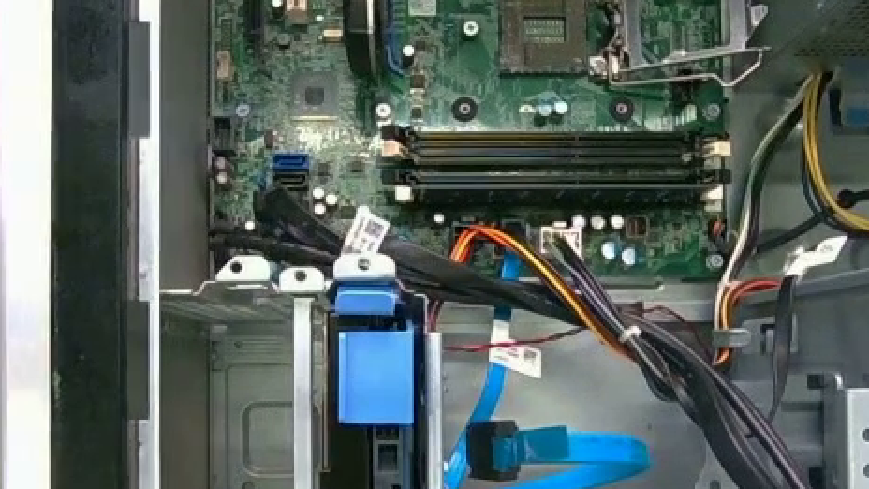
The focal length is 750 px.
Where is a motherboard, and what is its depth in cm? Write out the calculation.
Pixel: (433, 59)
Endpoints: (212, 86), (727, 86)
Span in pixels = 727 - 212 = 515 px
Actual span ≈ 24.5 cm
Distance = focal length · actual span / span in pixels = 750 · 24.5 / 515 = 35.7 cm
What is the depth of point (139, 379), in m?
0.198
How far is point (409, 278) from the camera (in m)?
0.291
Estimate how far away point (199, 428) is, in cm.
33.8
